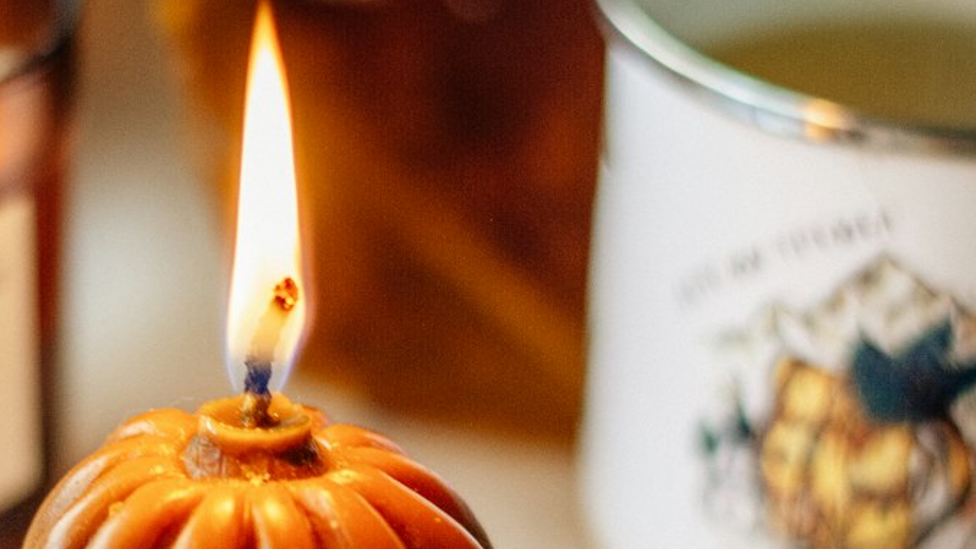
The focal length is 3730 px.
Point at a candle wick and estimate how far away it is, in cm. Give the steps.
Position in the image: (267, 346)
Endpoints: (254, 424), (288, 276)
Apparent size = sqrt((288 - 254)^2 + (424 - 276)^2) = 152 px
Actual size ≈ 1.4 cm
Distance = focal length * actual size / apparent size = 3730 * 1.4 / 152 = 34.4 cm
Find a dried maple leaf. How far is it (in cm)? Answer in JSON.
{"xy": [467, 12], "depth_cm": 50.6}
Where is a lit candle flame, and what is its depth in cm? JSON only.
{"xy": [267, 228], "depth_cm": 34.6}
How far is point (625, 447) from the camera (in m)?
0.43
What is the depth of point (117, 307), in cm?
50.2
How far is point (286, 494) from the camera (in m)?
0.34
